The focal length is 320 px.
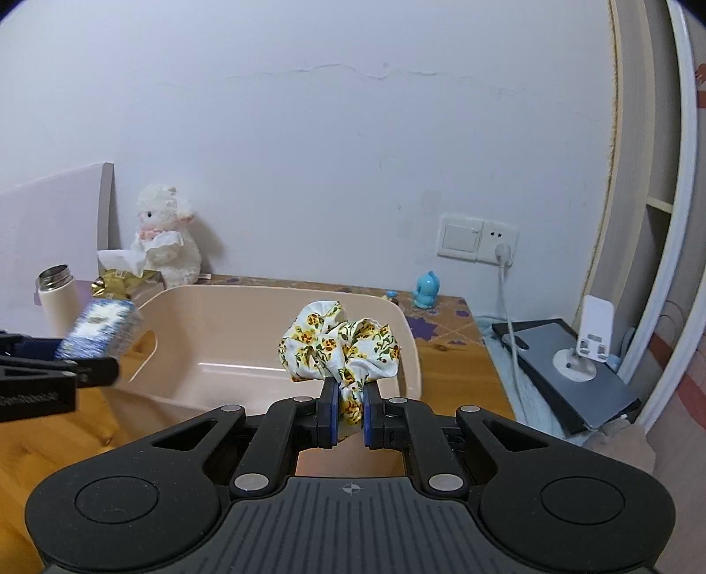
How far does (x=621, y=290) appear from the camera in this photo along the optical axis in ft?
2.047

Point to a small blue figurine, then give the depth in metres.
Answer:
[426,289], 0.624 metres

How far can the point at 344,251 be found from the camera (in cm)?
68.9

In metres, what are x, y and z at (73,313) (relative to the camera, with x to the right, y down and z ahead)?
(-0.404, 0.004, 0.356)

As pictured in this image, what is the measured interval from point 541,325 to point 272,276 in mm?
630

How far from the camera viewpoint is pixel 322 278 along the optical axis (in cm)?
72.0

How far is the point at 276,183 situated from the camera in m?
0.632

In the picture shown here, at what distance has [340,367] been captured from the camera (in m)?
0.137

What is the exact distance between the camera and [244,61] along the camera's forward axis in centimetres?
51.0

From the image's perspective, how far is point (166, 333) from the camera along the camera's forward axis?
0.377 m

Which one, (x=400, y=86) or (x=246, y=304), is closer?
(x=246, y=304)

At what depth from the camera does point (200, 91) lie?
1.769ft

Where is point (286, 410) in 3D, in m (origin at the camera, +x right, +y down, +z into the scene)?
(-0.018, 0.029, 0.090)

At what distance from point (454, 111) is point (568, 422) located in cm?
60.5

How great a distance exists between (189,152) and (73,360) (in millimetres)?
627

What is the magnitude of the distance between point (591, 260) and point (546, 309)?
0.567 feet

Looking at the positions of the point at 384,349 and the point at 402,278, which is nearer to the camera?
the point at 384,349

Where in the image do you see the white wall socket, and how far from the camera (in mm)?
(479, 236), 644 mm
